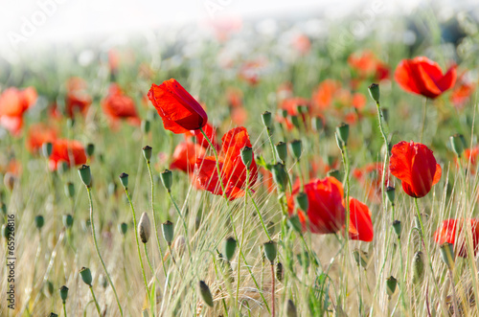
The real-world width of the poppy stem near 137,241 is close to 0.1 inches.
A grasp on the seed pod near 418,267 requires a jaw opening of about 0.4 inches.
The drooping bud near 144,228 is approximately 0.5 inches in width.
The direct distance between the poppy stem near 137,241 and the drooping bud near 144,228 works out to 0.9 inches.
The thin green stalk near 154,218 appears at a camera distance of 29.0 inches.
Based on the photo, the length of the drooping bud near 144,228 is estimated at 1.1 inches.
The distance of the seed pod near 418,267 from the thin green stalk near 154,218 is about 9.4 inches.
